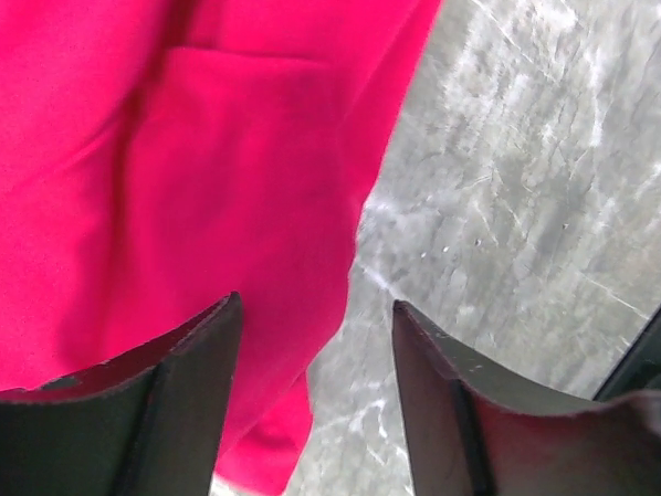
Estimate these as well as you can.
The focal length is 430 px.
- camera depth of the point at x=166, y=196: 15.6 centimeters
- distance from camera to the point at x=507, y=251: 20.3 centimeters
- the point at x=568, y=144 depth: 19.1 centimeters
